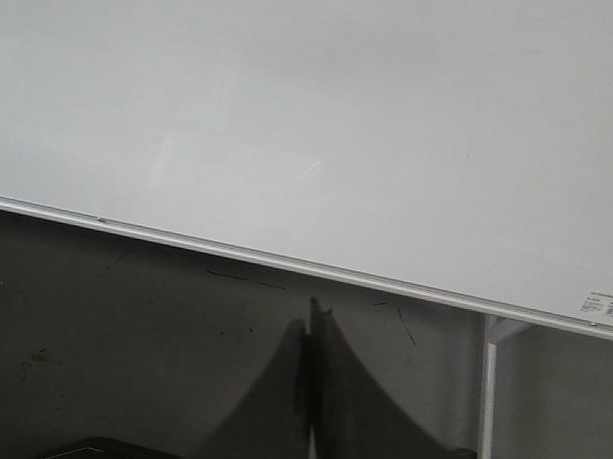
**Question:** Is the spot at (565,70) nearer the camera than the spot at (192,379) is? (yes/no)
**Answer:** Yes.

**Question:** How much more distant from the viewpoint is the spot at (5,382) than the spot at (240,236)? Roughly is fine.
**Answer:** 0.60 metres.

**Question:** delta depth the spot at (275,331) vs the spot at (89,448)? Roughly is fine.
**Answer:** 0.20 metres.

**Question:** Estimate how far from the lens the spot at (123,396) is. Roughly is fine.
**Answer:** 1.10 metres.

**Question:** I'd like to know the distance between the spot at (565,70) and the spot at (275,331). Roughly is fine.
**Answer:** 0.92 metres.

